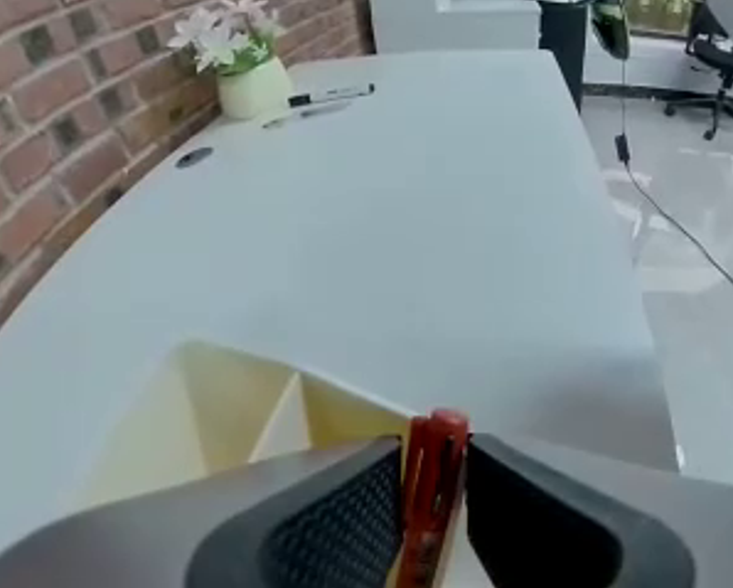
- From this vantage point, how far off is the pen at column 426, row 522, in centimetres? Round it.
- 10 centimetres
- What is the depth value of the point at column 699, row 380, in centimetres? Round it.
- 74 centimetres
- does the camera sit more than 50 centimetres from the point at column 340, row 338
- No
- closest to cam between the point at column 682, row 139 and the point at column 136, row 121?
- The point at column 136, row 121
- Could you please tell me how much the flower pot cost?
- Sorry, the photo can't show its price.
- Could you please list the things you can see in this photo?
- I can see a gripper holding a red marker, a white table, a pale yellow divided container, pens, a potted plant with flowers, a brick-patterned wall, a cable and part of an office chair.
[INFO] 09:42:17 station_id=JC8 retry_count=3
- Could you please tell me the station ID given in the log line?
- The station ID in the log line is JC8.
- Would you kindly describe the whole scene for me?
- A gripper in the foreground holds a red marker above a white table, next to a pale yellow container with compartments. Farther back on the table are a couple of pens and a pot of pale flowers beside a brick-patterned wall. To the right, a cable hangs down to a shiny light floor, with part of an office chair beyond it.
